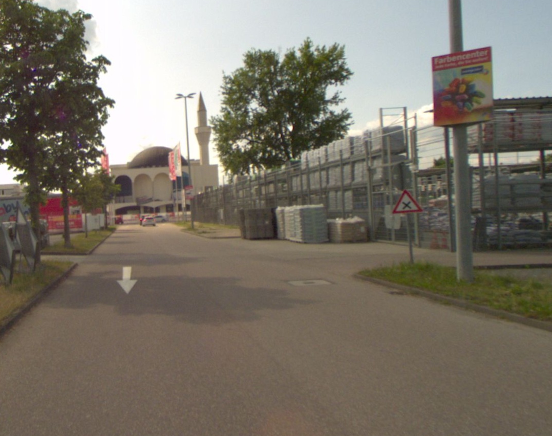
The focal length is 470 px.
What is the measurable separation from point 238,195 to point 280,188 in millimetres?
9497

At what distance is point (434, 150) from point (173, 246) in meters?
11.9

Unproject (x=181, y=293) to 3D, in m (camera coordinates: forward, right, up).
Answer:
(9.68, -2.02, -1.59)

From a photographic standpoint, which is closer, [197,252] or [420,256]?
[420,256]

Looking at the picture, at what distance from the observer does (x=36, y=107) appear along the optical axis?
32.5 ft

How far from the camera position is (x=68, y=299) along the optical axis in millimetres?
8609

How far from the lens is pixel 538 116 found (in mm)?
17790

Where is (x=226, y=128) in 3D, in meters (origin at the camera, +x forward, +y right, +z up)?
(60.03, -6.78, 11.27)

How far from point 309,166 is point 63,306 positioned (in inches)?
821

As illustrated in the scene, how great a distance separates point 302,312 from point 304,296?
4.60ft

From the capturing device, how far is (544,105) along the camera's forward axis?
17.8 metres

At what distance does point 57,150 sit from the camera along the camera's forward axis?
16784 mm

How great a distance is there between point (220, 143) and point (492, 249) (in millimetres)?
49868

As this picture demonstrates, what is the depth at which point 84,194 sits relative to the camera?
27928 millimetres

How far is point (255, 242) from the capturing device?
2356 cm

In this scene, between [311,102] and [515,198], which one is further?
[311,102]

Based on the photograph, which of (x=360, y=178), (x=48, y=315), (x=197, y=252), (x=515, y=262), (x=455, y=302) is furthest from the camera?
(x=360, y=178)

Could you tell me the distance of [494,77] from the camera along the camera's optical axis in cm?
905

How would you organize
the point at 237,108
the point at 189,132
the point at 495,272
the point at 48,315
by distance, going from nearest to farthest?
the point at 48,315, the point at 495,272, the point at 189,132, the point at 237,108

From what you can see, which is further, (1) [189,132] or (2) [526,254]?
(1) [189,132]

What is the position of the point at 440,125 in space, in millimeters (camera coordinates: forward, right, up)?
(9266, 2555, 1584)

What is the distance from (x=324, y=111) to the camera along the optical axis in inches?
2361

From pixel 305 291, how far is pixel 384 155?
12329mm
